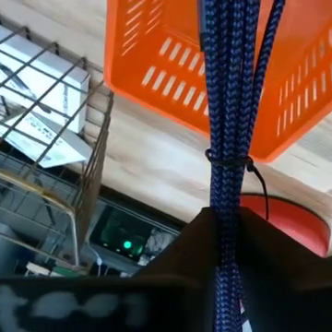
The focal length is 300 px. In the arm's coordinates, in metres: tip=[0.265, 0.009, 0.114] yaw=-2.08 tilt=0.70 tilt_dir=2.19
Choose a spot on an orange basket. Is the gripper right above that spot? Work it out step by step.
Orange basket: at (310, 84)
Spot straight below the gripper: (291, 32)
Error right in the picture: about 0.018 m
Error up in the picture: about -0.010 m
Picture right, in the arm's axes = (cos(yaw), sin(yaw)) = (cos(-2.08), sin(-2.08)) = (-0.487, -0.873)
Picture up, in the arm's axes = (-sin(yaw), cos(yaw)) = (0.873, -0.487)
Move = error right * picture right + error up * picture up = 0.018 * (-0.487, -0.873) + (-0.010) * (0.873, -0.487) = (-0.017, -0.011) m
New position = tip + move = (0.265, 0.009) + (-0.017, -0.011) = (0.248, -0.002) m
Length of the move = sqrt((-0.017)^2 + (-0.011)^2) = 0.02025 m
Lined up (within 0.02 m)? 0.02025 >= 0.02, so no
